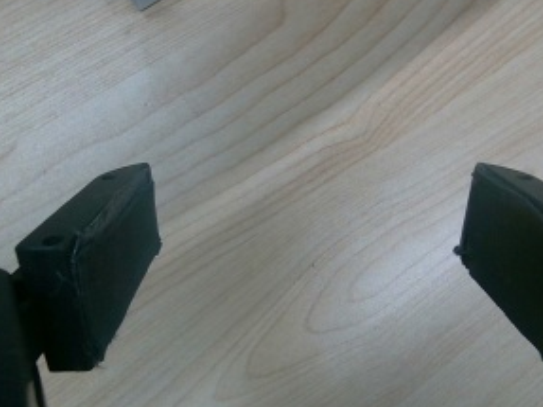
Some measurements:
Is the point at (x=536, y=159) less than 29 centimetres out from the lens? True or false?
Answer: True.
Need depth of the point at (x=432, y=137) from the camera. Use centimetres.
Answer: 18.3
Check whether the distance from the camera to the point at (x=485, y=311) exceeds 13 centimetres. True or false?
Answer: True.
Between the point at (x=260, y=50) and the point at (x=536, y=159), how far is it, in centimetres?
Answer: 13.6
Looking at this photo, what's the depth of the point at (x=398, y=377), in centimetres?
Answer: 16.8
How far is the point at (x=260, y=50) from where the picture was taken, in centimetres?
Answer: 18.1
